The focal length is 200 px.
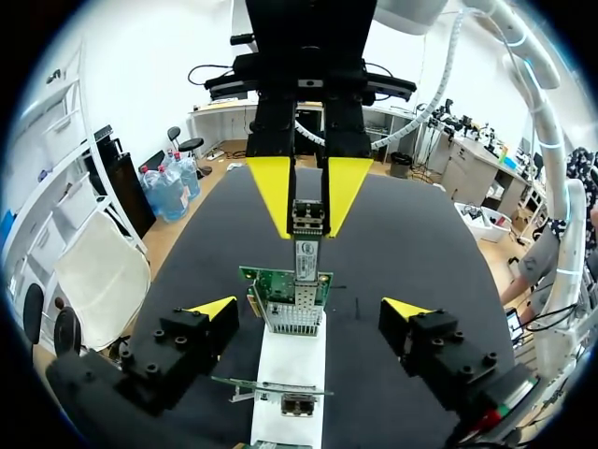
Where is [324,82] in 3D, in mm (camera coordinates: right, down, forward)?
(10, -87, 93)

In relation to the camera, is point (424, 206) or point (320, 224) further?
point (424, 206)

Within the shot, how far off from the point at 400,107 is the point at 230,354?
2.95 m

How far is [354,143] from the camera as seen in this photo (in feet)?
0.32

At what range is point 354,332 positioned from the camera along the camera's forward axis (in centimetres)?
23.7

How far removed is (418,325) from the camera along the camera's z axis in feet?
0.21

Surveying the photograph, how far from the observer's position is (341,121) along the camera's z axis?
0.10 meters

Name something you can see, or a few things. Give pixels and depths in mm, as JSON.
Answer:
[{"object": "white stand", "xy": [289, 369], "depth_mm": 184}, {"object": "green board", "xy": [270, 278], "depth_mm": 140}, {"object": "network port", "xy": [304, 296], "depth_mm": 148}, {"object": "optical module", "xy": [306, 246], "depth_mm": 111}]

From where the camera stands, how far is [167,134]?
154.7 cm

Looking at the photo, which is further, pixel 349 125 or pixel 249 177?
pixel 249 177

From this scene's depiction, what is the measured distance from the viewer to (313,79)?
0.301ft

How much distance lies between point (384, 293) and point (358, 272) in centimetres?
5.6

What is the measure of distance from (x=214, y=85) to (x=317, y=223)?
12.1cm

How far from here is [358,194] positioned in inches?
18.55

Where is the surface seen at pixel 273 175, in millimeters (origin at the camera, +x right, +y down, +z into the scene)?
(-18, -27, 97)

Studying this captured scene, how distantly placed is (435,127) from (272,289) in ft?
7.88

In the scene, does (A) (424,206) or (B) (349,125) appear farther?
(A) (424,206)

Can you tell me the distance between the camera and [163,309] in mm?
231
